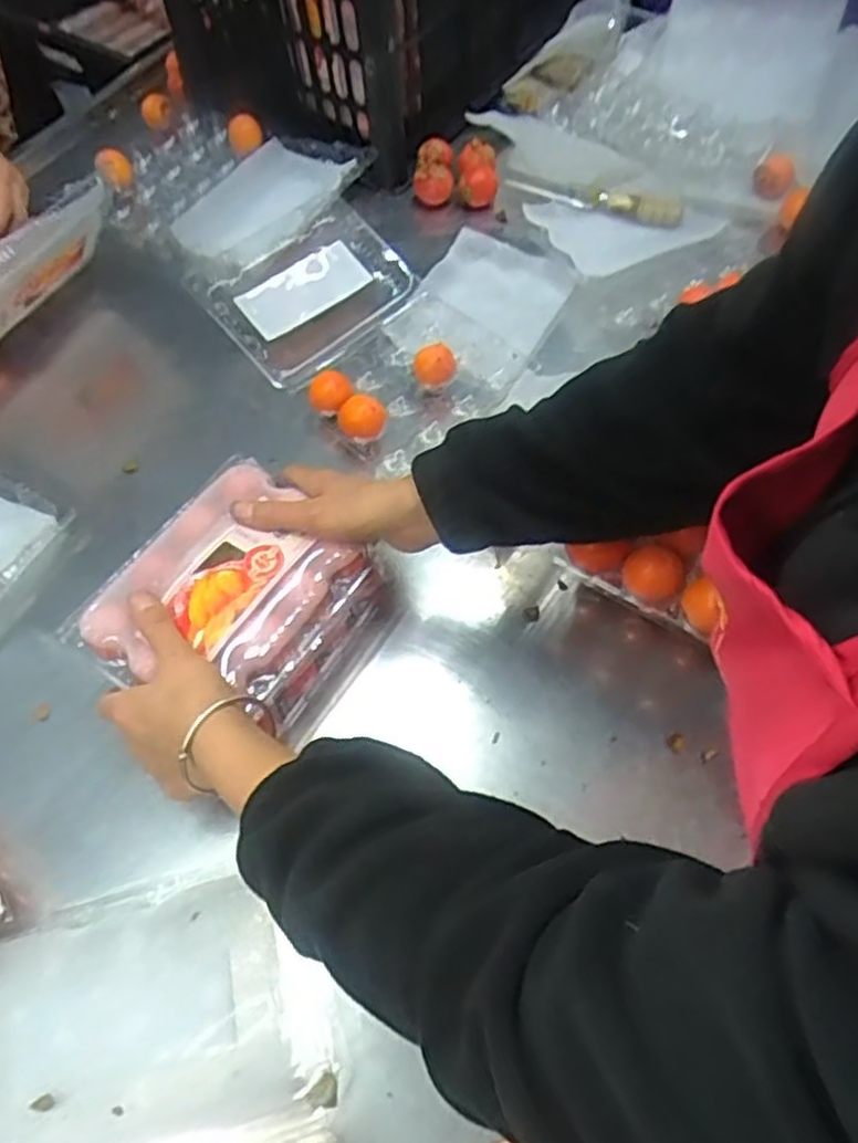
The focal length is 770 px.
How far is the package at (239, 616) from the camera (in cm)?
58.1
